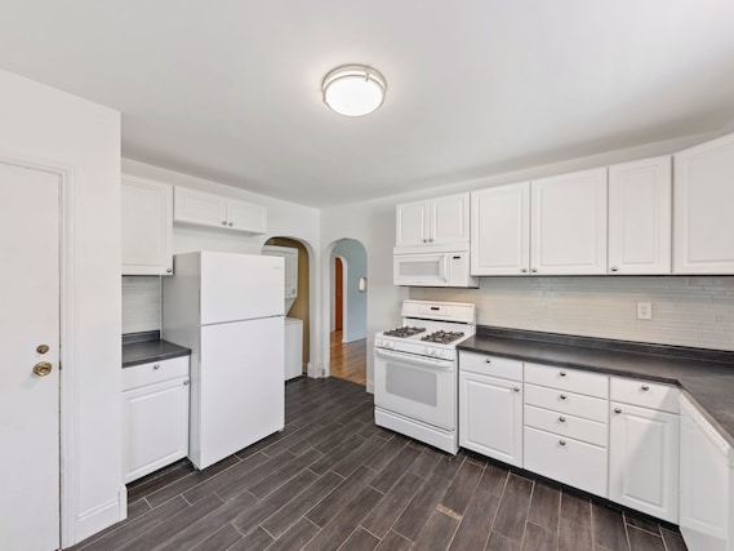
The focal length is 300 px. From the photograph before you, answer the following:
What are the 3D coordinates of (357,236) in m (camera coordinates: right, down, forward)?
(-0.14, -0.51, 3.93)

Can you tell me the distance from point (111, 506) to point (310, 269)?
3.06 m

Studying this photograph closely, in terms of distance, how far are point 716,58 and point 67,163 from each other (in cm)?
318

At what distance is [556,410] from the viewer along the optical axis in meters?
2.11

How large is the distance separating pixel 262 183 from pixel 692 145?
3.49 meters

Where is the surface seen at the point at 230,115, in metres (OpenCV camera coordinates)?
(-0.84, -0.98, 1.79)

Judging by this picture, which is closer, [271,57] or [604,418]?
[271,57]

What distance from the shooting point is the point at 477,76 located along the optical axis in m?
1.50

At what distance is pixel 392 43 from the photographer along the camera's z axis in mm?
1266

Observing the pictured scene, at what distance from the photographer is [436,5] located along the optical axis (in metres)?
1.10

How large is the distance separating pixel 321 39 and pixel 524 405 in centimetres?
251

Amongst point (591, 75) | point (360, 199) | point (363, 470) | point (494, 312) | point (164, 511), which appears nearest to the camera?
point (591, 75)

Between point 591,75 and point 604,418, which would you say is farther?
point 604,418

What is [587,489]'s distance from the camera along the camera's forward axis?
2008 millimetres

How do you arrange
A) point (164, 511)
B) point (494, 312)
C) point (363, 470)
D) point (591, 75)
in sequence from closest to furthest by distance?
1. point (591, 75)
2. point (164, 511)
3. point (363, 470)
4. point (494, 312)

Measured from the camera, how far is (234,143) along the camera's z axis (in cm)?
218

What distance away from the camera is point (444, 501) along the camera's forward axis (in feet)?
6.57

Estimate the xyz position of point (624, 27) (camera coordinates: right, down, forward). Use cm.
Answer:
(100, -97, 123)

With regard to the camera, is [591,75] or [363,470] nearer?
[591,75]

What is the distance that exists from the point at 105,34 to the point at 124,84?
36cm

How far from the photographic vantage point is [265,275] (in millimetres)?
2636

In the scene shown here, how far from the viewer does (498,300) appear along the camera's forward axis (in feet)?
9.69

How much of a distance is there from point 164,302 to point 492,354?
2.80 metres
